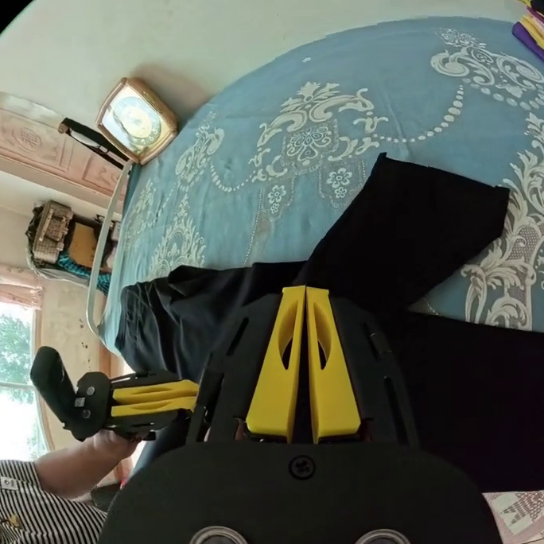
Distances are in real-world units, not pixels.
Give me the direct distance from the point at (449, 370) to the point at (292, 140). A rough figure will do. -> 0.33 metres
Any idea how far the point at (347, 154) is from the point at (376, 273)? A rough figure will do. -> 0.15 metres
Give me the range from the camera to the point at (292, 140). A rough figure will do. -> 0.29 metres
